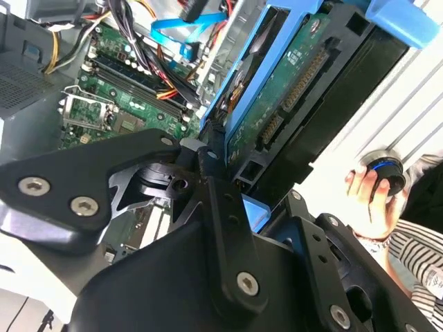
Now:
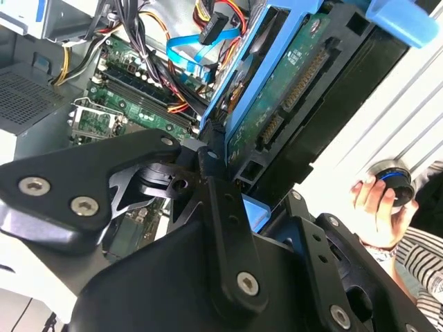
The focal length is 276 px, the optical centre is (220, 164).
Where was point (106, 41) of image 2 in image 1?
[95, 29]
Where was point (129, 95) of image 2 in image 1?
[119, 83]
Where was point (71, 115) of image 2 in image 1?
[62, 103]
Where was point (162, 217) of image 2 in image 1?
[155, 208]
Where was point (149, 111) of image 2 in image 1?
[140, 99]
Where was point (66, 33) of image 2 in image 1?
[51, 15]
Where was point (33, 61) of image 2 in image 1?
[23, 49]
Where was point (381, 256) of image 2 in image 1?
[374, 247]
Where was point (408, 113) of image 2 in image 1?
[399, 101]
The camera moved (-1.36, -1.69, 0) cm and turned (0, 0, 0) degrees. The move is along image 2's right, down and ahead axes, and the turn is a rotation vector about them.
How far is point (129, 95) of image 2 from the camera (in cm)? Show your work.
Match in image 1: (119, 83)
Lens distortion: small
Corrected for the turn = (119, 83) rotated by (0, 0, 0) degrees = (119, 83)
Shift in y = 83 - 95 = -12 px
Pixels from centre = 83 - 164 = -81 px
Depth = (focal length * move down - pixels from centre * move ahead) / shift = (276 * (-1.69) - (-81) * 0) / (-12) = (-466.44 - 0) / (-12) = -466.44 / (-12) = 38.9 cm
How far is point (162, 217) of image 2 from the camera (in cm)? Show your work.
Match in image 1: (155, 208)
Lens distortion: small
Corrected for the turn = (155, 208) rotated by (0, 0, 0) degrees = (155, 208)
Shift in y = 208 - 217 = -9 px, too small to triangulate
Depth: about 50.6 cm
